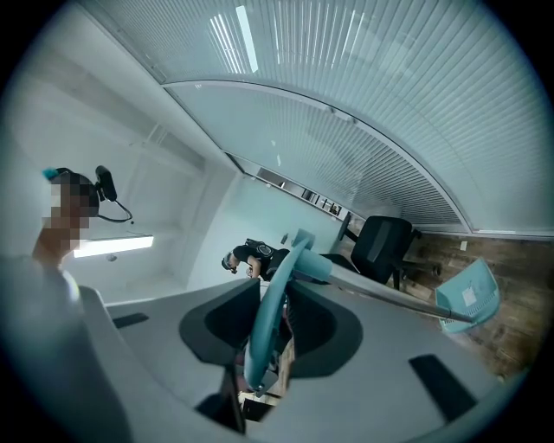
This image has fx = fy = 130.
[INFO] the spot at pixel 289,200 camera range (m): 2.41
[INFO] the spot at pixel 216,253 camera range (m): 2.49
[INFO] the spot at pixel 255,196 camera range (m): 2.47
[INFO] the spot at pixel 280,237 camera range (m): 2.39
